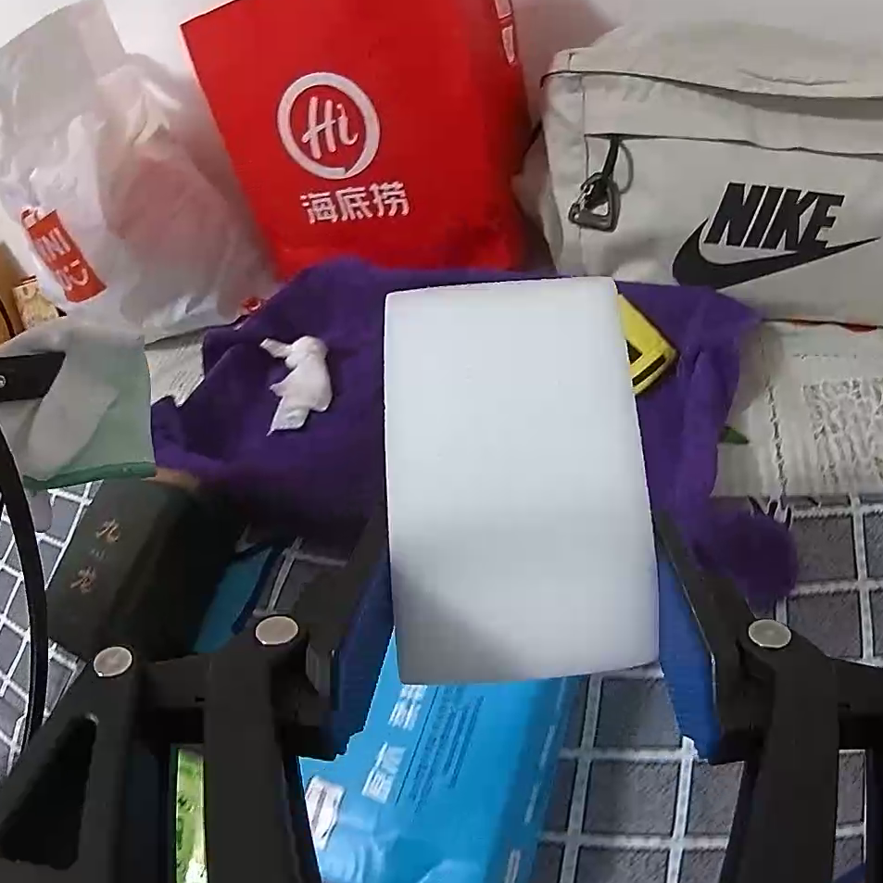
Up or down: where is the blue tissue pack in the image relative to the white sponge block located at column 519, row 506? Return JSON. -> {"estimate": "down"}
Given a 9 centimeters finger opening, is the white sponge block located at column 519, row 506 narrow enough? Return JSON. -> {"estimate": true}
